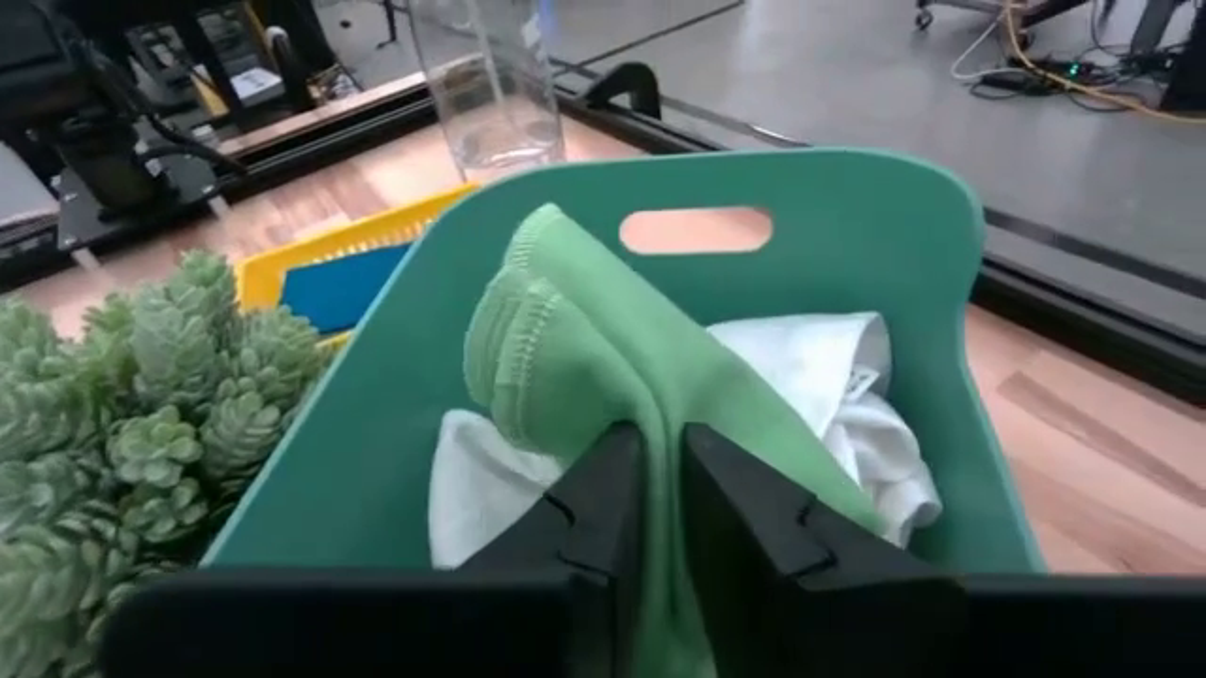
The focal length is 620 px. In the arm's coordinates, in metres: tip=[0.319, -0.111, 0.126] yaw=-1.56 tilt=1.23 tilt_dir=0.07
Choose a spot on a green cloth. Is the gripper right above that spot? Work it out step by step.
Green cloth: at (588, 355)
Going straight down, the gripper lands at: (663, 447)
Offset right in the image ≈ -0.010 m
Offset up in the image ≈ 0.005 m
Image right, in the arm's axes = (cos(yaw), sin(yaw)) = (cos(-1.56), sin(-1.56)) = (0.011, -1.000)
Image up, in the arm's axes = (-sin(yaw), cos(yaw)) = (1.000, 0.011)
Move = offset right × image right + offset up × image up = -0.010 × (0.011, -1.000) + 0.005 × (1.000, 0.011) = (0.005, 0.010) m
New position = tip + move = (0.319, -0.111) + (0.005, 0.010) = (0.324, -0.101) m
Length of the move = √(0.005² + 0.010²) = 0.011 m
Lined up (within 0.02 m)? 0.011 < 0.02, so yes
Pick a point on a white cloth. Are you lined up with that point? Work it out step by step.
White cloth: at (818, 356)
Going straight down, the gripper lands at: (663, 447)
Offset right in the image ≈ 0.051 m
Offset up in the image ≈ 0.077 m
Image right, in the arm's axes = (cos(yaw), sin(yaw)) = (cos(-1.56), sin(-1.56)) = (0.011, -1.000)
Image up, in the arm's axes = (-sin(yaw), cos(yaw)) = (1.000, 0.011)
Move = offset right × image right + offset up × image up = 0.051 × (0.011, -1.000) + 0.077 × (1.000, 0.011) = (0.078, -0.050) m
New position = tip + move = (0.319, -0.111) + (0.078, -0.050) = (0.397, -0.161) m
Length of the move = √(0.078² + (-0.050)²) = 0.093 m
Lined up (within 0.02 m)? 0.093 ≥ 0.02, so no
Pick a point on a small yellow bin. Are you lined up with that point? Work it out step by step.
Small yellow bin: at (396, 226)
Going straight down, the gripper lands at: (663, 447)
Offset right in the image ≈ -0.152 m
Offset up in the image ≈ 0.260 m
Image right, in the arm's axes = (cos(yaw), sin(yaw)) = (cos(-1.56), sin(-1.56)) = (0.011, -1.000)
Image up, in the arm's axes = (-sin(yaw), cos(yaw)) = (1.000, 0.011)
Move = offset right × image right + offset up × image up = -0.152 × (0.011, -1.000) + 0.260 × (1.000, 0.011) = (0.258, 0.155) m
New position = tip + move = (0.319, -0.111) + (0.258, 0.155) = (0.577, 0.044) m
Length of the move = √(0.258² + 0.155²) = 0.301 m
Lined up (within 0.02 m)? 0.301 ≥ 0.02, so no
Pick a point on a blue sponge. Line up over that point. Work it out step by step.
Blue sponge: at (332, 289)
Going straight down, the gripper lands at: (663, 447)
Offset right in the image ≈ -0.170 m
Offset up in the image ≈ 0.196 m
Image right, in the arm's axes = (cos(yaw), sin(yaw)) = (cos(-1.56), sin(-1.56)) = (0.011, -1.000)
Image up, in the arm's axes = (-sin(yaw), cos(yaw)) = (1.000, 0.011)
Move = offset right × image right + offset up × image up = -0.170 × (0.011, -1.000) + 0.196 × (1.000, 0.011) = (0.194, 0.172) m
New position = tip + move = (0.319, -0.111) + (0.194, 0.172) = (0.513, 0.061) m
Length of the move = √(0.194² + 0.172²) = 0.259 m
Lined up already (within 0.02 m)? 0.259 ≥ 0.02, so no
